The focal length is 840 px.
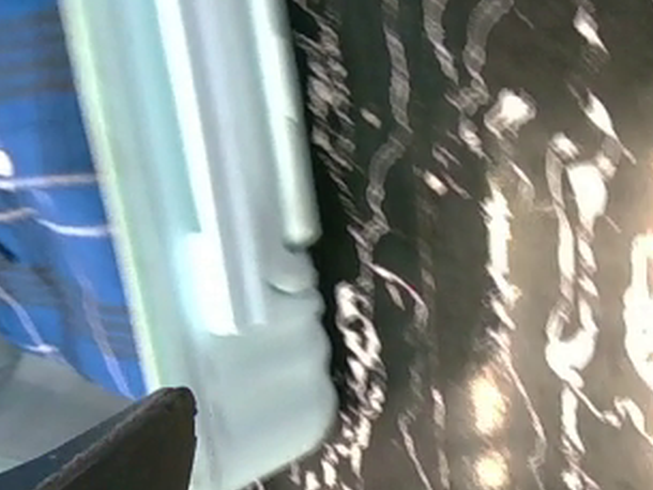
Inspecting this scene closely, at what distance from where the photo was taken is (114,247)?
1.235 ft

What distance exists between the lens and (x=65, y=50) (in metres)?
0.366

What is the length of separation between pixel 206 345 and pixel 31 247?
133 millimetres

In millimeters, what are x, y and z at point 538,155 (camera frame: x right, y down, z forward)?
(90, -38, 352)

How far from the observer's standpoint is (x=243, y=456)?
0.400 metres

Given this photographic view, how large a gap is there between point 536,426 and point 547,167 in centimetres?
12.1

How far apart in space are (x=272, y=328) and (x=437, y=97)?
5.37 inches

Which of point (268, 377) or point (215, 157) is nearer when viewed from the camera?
point (215, 157)

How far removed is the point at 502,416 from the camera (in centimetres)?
39.0

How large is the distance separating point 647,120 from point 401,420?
206mm

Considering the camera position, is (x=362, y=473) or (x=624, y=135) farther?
(x=362, y=473)

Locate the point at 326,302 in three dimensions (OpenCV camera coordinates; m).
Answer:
(0.001, 0.032, 0.463)

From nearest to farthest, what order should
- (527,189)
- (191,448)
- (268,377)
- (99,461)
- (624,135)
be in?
(99,461) → (191,448) → (624,135) → (527,189) → (268,377)

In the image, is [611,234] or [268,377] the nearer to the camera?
[611,234]

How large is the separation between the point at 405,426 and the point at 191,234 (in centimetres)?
15.3

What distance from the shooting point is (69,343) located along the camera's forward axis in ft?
1.565

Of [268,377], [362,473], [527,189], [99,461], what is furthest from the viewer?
[362,473]

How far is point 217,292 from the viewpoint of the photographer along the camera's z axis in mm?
377

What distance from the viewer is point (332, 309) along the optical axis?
461 mm

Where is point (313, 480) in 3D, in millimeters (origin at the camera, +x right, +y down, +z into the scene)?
(-7, 141, 500)

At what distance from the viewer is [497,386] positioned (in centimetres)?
38.9

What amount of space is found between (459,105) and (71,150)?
16.7 cm

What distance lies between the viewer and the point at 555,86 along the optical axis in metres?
0.340
